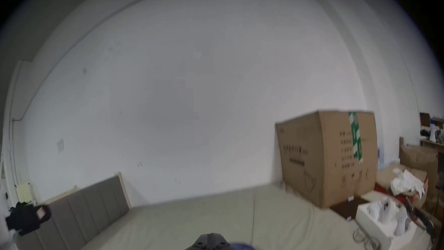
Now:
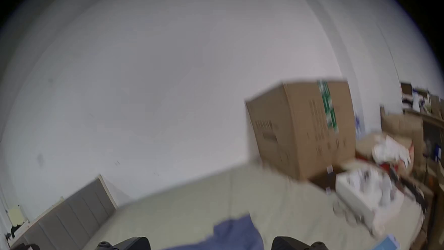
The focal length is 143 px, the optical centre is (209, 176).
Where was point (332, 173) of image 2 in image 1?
[353, 202]
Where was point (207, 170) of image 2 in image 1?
[229, 187]
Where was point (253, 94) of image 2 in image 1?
[285, 119]
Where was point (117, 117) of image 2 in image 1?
[148, 119]
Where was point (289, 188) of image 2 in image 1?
[311, 214]
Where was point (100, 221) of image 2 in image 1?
[111, 218]
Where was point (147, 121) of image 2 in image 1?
[178, 129]
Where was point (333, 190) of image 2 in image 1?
[353, 219]
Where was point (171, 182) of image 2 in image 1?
[191, 193]
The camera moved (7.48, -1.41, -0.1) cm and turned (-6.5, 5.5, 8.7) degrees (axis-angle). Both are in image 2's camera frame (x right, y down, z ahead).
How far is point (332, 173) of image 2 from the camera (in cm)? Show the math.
In image 1: (353, 202)
Lens distortion: too large to triangulate
Depth ≈ 59.9 cm
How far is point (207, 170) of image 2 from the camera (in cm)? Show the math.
In image 1: (229, 187)
Lens distortion: small
Corrected for the turn = (229, 187) rotated by (6.5, -5.5, -8.7) degrees = (215, 169)
Parallax in x = 215 - 207 = 8 px, too small to triangulate
Depth ≈ 123.8 cm
